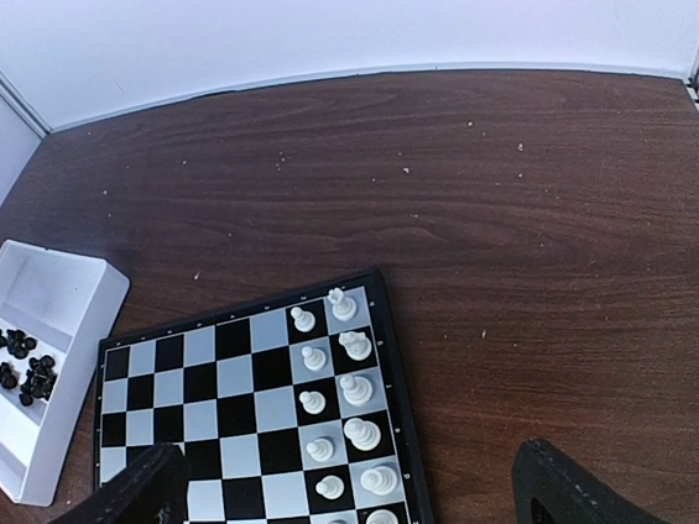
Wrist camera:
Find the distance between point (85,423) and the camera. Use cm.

~33.6 cm

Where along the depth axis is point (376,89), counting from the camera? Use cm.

~46.1 cm

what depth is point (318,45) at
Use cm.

~48.3 cm

